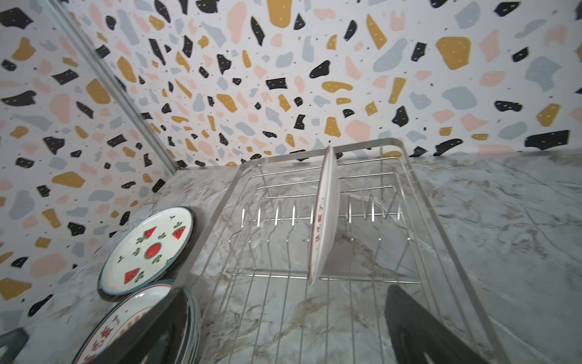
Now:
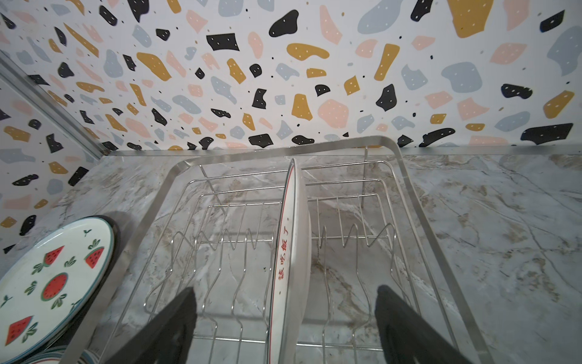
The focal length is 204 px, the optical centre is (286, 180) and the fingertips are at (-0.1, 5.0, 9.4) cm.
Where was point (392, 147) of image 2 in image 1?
[400, 145]
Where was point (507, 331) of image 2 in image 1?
[500, 279]
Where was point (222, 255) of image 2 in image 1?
[271, 232]
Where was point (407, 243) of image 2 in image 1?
[418, 222]
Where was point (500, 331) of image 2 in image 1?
[494, 279]
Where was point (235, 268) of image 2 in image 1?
[281, 240]
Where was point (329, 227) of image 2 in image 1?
[354, 208]
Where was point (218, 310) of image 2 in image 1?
[269, 267]
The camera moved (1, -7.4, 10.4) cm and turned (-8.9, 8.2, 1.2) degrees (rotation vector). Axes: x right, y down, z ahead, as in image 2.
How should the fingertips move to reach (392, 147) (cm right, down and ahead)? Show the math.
Match in image 1: (400, 145)
Lens distortion: small
With the camera's turn undone = (400, 145) rotated by (8.9, -8.2, -1.2) degrees = (367, 113)
Disparity in y = 113 − 147 = -34 px
Pixels from centre = 113 − 180 = -67 px
Depth = (focal length × move down − pixels from centre × move ahead) ÷ disparity = (204 × (-7.4) − (-67) × 10.4) ÷ (-34) = (-1509.6 − (-696.8)) ÷ (-34) = -812.8 ÷ (-34) = 23.9 cm
Right of the camera ≈ 12.5 cm
Down from the camera ≈ -3.6 cm
From the fingertips = (right, down, depth) − fingertips = (12.5, -3.6, 23.9) − (-0.1, 5.0, 9.4) = (12.6, -8.6, 14.5) cm
Between the fingers? no
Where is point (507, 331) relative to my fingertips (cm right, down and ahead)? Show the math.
Match in image 1: (500, 279)
Lens distortion: small
With the camera's turn undone = (500, 279) rotated by (8.9, -8.2, -1.2) degrees = (439, 230)
Disparity in y = 230 − 331 = -101 px
Pixels from centre = 230 − 180 = 50 px
Depth = (focal length × move down − pixels from centre × move ahead) ÷ disparity = (204 × (-7.4) − 50 × 10.4) ÷ (-101) = (-1509.6 − 520) ÷ (-101) = -2029.6 ÷ (-101) = 20.1 cm
Right of the camera ≈ 21.9 cm
Down from the camera ≈ 14.0 cm
From the fingertips = (right, down, depth) − fingertips = (21.9, 14.0, 20.1) − (-0.1, 5.0, 9.4) = (22.0, 9.0, 10.7) cm
Between the fingers? no
